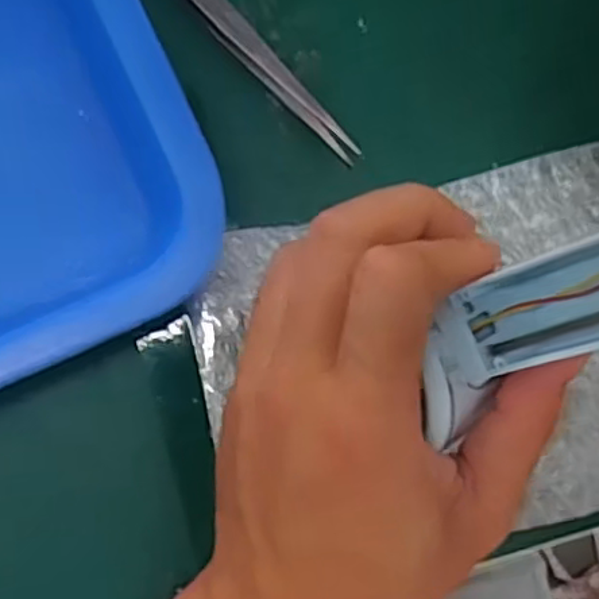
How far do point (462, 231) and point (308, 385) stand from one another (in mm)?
67

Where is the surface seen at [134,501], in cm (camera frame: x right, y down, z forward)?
(-5.6, 6.8, 26.1)

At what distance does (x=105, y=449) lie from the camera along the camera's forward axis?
262mm

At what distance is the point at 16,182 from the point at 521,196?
182mm

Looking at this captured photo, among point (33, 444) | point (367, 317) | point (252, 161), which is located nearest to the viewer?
point (367, 317)

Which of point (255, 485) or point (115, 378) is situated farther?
point (115, 378)

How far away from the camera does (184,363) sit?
0.269 m

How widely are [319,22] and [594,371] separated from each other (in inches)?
6.20

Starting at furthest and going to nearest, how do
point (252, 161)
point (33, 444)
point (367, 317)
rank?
point (252, 161) → point (33, 444) → point (367, 317)

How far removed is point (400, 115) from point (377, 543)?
0.159 meters

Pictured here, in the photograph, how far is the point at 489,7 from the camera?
0.982 ft

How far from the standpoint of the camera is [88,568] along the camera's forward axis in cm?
25.6

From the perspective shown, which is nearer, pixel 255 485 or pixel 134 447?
pixel 255 485

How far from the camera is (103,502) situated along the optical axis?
0.260 m

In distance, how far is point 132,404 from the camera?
0.263 metres

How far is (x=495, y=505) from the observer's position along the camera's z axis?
216 millimetres

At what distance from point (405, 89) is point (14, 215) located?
0.496ft

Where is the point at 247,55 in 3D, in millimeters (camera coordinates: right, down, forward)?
(-18, -85, 278)

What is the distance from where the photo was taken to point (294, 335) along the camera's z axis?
0.680ft

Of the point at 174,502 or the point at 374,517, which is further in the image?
the point at 174,502

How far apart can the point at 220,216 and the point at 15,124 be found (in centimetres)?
9.3

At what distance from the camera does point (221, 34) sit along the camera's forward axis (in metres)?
0.277

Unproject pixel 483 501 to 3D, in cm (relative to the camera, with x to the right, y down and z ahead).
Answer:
(5.0, 5.5, 21.5)
